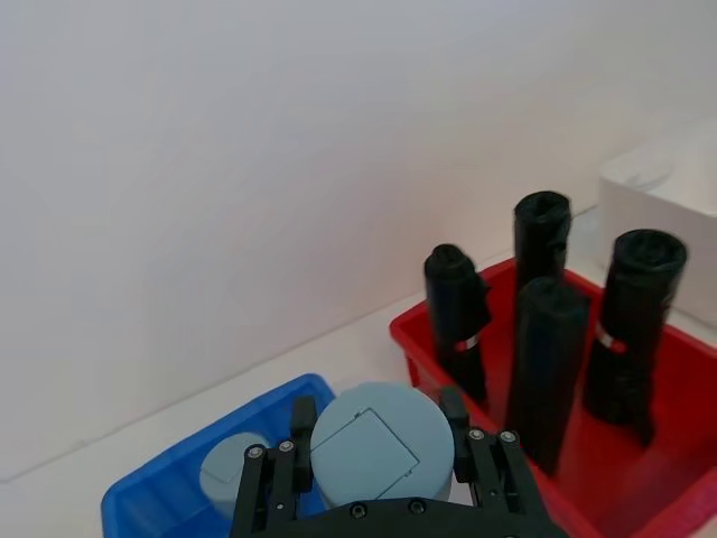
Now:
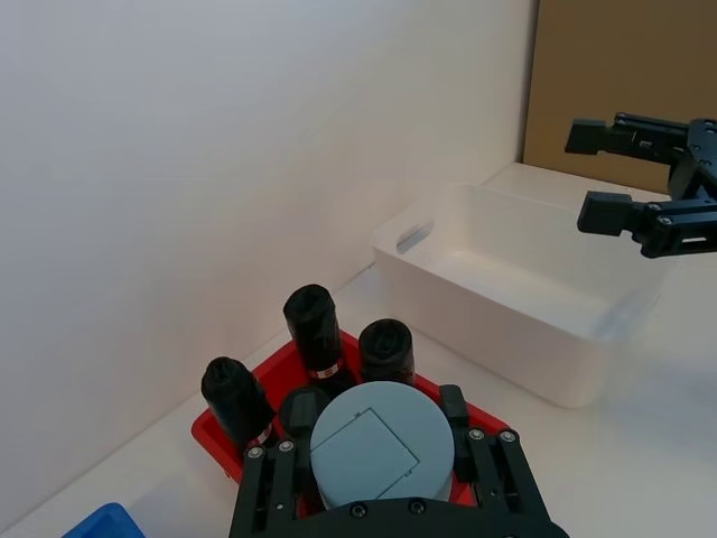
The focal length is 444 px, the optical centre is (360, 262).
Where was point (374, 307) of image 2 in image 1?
[579, 258]
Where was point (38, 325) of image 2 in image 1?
[268, 197]
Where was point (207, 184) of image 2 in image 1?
[436, 84]
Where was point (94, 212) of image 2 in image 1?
[333, 92]
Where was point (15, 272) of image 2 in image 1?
[261, 139]
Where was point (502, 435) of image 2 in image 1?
on the gripper
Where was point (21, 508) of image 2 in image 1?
[226, 369]
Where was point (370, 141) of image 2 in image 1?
[607, 67]
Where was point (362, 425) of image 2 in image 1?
moved
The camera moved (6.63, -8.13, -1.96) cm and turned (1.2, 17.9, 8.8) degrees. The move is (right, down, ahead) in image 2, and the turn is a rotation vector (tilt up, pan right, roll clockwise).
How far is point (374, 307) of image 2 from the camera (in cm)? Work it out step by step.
Same point in image 1: (579, 258)
Lens distortion: small
Corrected for the turn = (579, 258) rotated by (-1.2, -17.9, -8.8) degrees = (423, 247)
Shift in y = 247 - 307 = -60 px
Pixels from centre = 247 - 262 = -15 px
Depth = (focal length * move down - pixels from centre * move ahead) / shift = (444 * (-8.13) - (-15) * (-1.96)) / (-60) = (-3609.72 - 29.4) / (-60) = -3639.12 / (-60) = 60.7 cm
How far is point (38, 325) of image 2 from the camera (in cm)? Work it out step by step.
Same point in image 1: (268, 197)
Lens distortion: small
Corrected for the turn = (268, 197) rotated by (-1.2, -17.9, -8.8) degrees = (99, 227)
Shift in y = 227 - 325 = -98 px
Pixels from centre = 227 - 262 = -35 px
Depth = (focal length * move down - pixels from centre * move ahead) / shift = (444 * (-8.13) - (-35) * (-1.96)) / (-98) = (-3609.72 - 68.6) / (-98) = -3678.32 / (-98) = 37.5 cm
